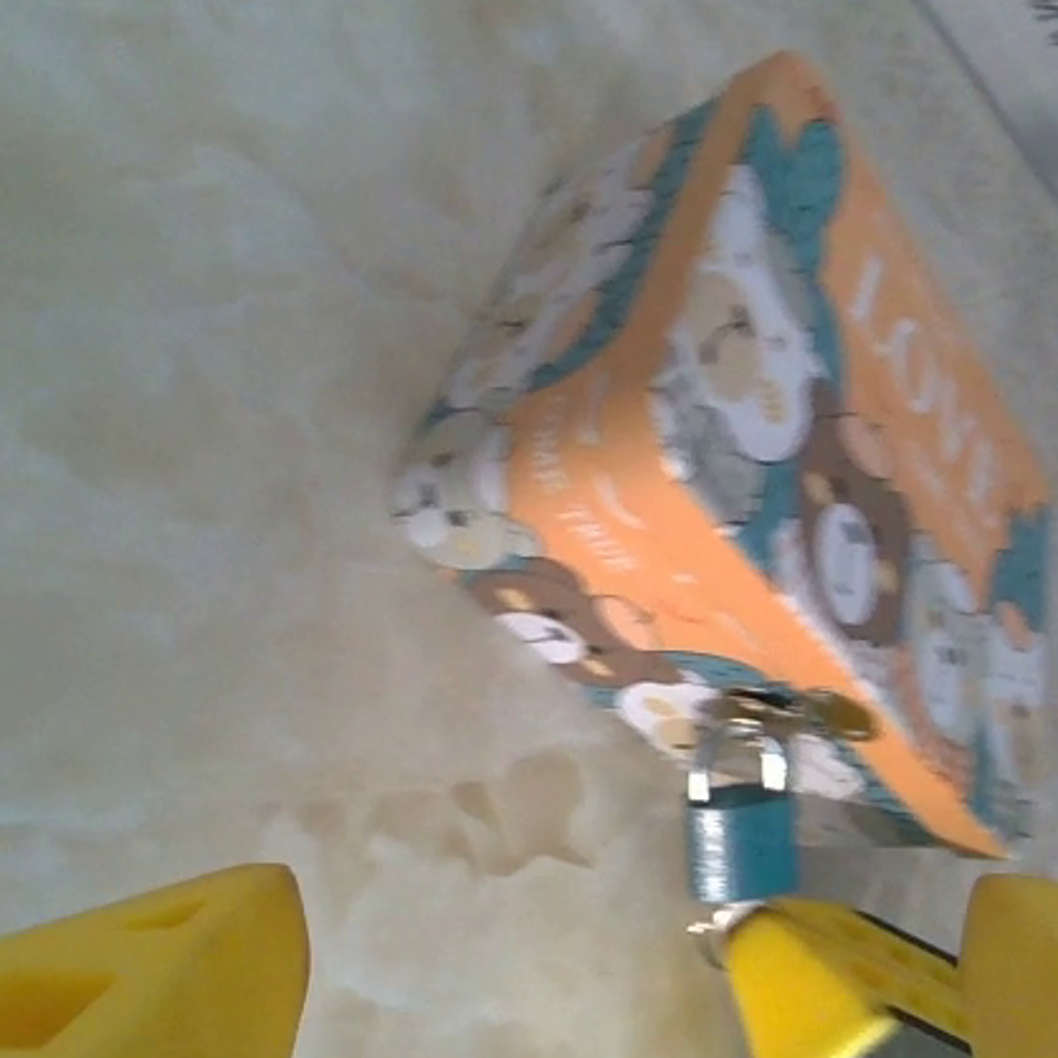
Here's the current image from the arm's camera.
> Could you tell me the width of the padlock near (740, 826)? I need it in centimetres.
2.3cm
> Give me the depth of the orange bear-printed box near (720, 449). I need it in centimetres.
17.4cm
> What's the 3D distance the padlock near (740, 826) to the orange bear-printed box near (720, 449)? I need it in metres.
0.095m
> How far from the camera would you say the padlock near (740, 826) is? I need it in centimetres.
22.4cm
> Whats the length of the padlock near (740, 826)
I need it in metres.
0.046m
